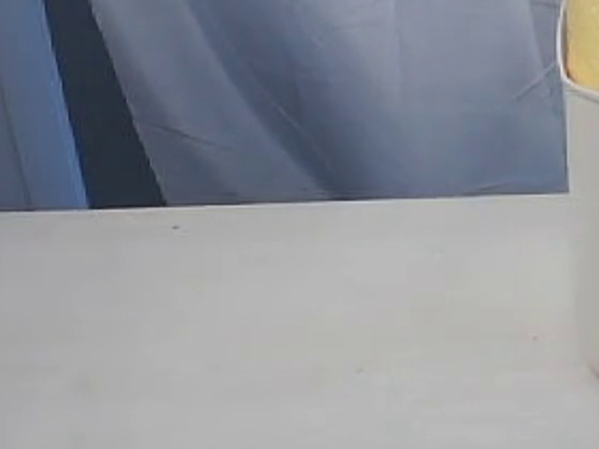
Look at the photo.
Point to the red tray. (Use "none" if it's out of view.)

none

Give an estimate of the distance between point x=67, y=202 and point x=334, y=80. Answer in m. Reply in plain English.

About 0.387 m, straight-line.

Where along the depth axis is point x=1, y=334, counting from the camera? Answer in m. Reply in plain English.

0.581 m or so.

